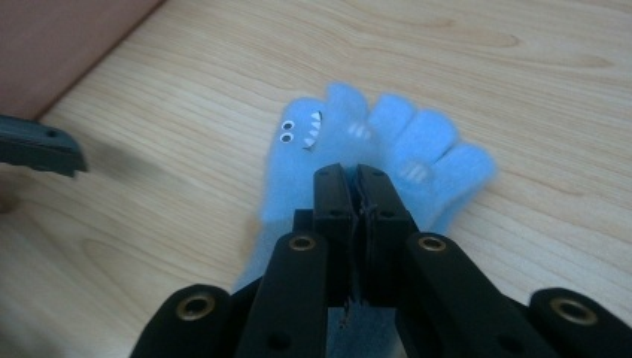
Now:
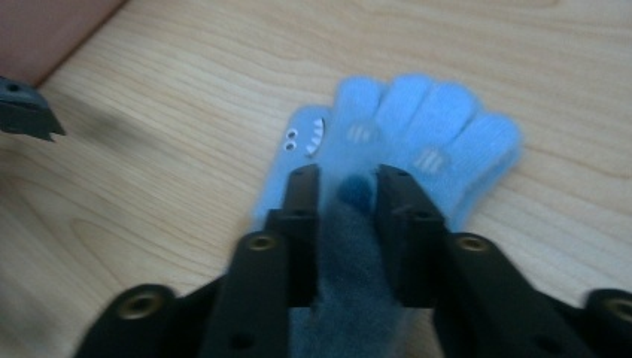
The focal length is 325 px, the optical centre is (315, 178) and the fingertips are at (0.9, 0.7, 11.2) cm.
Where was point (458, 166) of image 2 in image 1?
[440, 182]
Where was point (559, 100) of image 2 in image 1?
[523, 128]
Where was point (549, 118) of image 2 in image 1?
[514, 143]
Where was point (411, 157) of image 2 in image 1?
[398, 167]
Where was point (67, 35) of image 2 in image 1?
[75, 64]
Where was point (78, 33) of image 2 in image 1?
[84, 62]
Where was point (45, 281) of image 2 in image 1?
[57, 299]
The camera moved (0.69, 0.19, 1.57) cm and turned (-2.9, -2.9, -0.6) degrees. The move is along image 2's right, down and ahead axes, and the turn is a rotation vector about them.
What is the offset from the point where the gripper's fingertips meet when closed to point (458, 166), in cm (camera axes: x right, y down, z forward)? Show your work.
Same point in image 1: (440, 182)
Lens distortion: small
With the camera's turn undone = (440, 182) rotated by (2.9, 2.9, 0.6) degrees = (459, 167)
Parallax in x = 459 - 458 = 1 px, too small to triangulate
Depth ≈ 12.1 cm
Right of the camera = (x - centre x) * depth / focal length = (458 - 315) * 12.1 / 325 = 5.3 cm
Down from the camera = (y - centre y) * depth / focal length = (166 - 178) * 12.1 / 325 = -0.4 cm
Offset = (right, down, depth) - fingertips = (5.3, -0.4, 12.1) - (0.9, 0.7, 11.2) = (4.4, -1.1, 0.9) cm
Between the fingers? maybe
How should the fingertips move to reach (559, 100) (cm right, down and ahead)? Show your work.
Same point in image 1: (523, 128)
Lens distortion: small
With the camera's turn undone = (523, 128) rotated by (2.9, 2.9, 0.6) degrees = (550, 111)
Parallax in y = 111 - 100 = 11 px
Pixels from centre = 111 - 178 = -67 px
Depth = (focal length * move down - pixels from centre * move ahead) / parallax = (325 * 0.19 - (-67) * 1.57) / 11 = (61.75 - (-105.19)) / 11 = 166.94 / 11 = 15.2 cm
Right of the camera ≈ 11.6 cm
Down from the camera ≈ -3.7 cm
Offset = (right, down, depth) - fingertips = (11.6, -3.7, 15.2) - (0.9, 0.7, 11.2) = (10.7, -4.4, 4.0) cm
Between the fingers? no
